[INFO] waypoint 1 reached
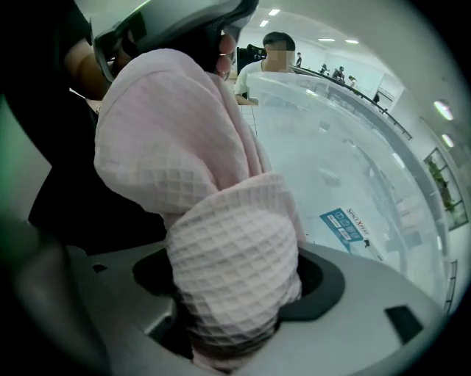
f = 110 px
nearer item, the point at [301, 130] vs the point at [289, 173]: the point at [289, 173]
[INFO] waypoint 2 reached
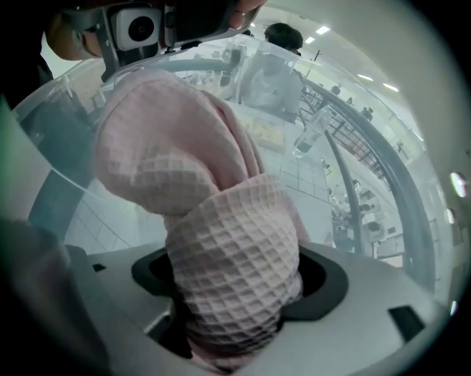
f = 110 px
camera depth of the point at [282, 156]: 39 cm
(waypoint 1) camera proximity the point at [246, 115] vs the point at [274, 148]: the point at [274, 148]
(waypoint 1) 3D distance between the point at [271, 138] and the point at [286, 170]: 20 cm
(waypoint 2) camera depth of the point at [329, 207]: 32 cm
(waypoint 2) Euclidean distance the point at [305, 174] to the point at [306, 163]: 7 cm
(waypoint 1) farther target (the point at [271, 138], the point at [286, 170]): the point at [271, 138]
